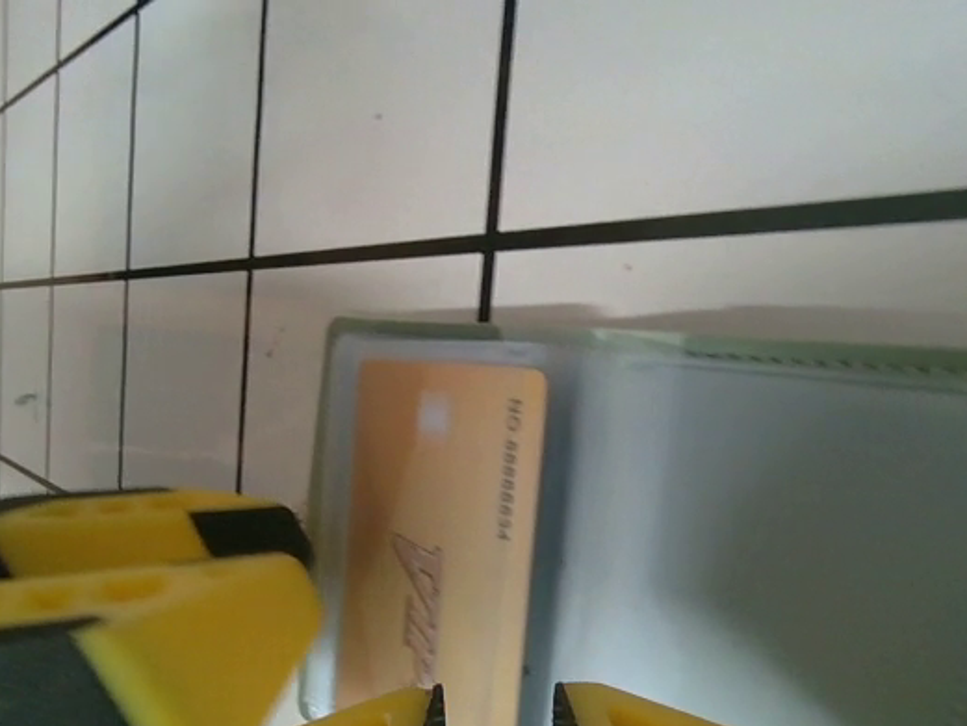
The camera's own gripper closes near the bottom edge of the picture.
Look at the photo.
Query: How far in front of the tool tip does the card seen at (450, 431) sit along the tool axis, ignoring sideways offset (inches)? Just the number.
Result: 2.3
